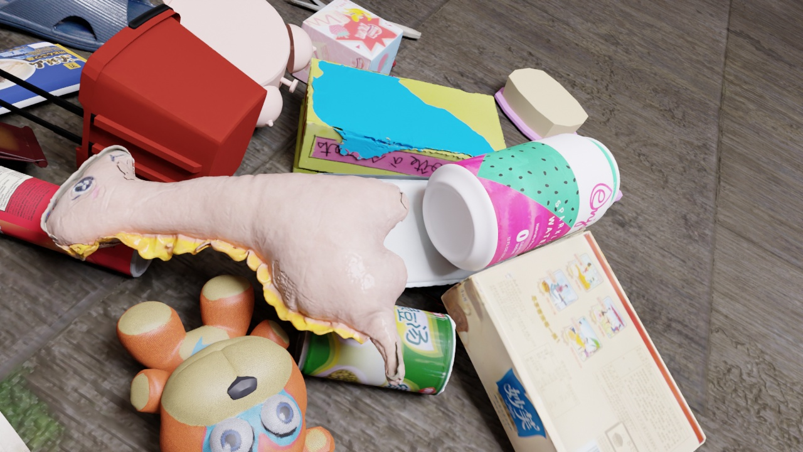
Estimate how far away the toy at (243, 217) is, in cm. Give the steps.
Endpoints: (41, 216), (403, 362)
True span ≈ 27.3 cm
Span in the image = sqrt((403 - 41)^2 + (362 - 216)^2) = 390 px
Focal length ≈ 580 px
Distance from the camera = focal length * true span / span in the image = 580 * 27.3 / 390 = 40.6 cm
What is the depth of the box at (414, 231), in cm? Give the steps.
Endpoints: (388, 176), (442, 286)
True span ≈ 11.3 cm
Span in the image = sqrt((442 - 388)^2 + (286 - 176)^2) = 123 px
Distance from the camera = focal length * true span / span in the image = 580 * 11.3 / 123 = 53.3 cm
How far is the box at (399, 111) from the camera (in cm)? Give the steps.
Endpoints: (299, 114), (505, 144)
True span ≈ 23.1 cm
Span in the image = sqrt((505 - 299)^2 + (144 - 114)^2) = 208 px
Distance from the camera = focal length * true span / span in the image = 580 * 23.1 / 208 = 64.4 cm
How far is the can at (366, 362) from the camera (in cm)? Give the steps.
Endpoints: (304, 333), (454, 358)
True span ≈ 12.3 cm
Span in the image = sqrt((454 - 304)^2 + (358 - 333)^2) = 152 px
Distance from the camera = focal length * true span / span in the image = 580 * 12.3 / 152 = 46.9 cm
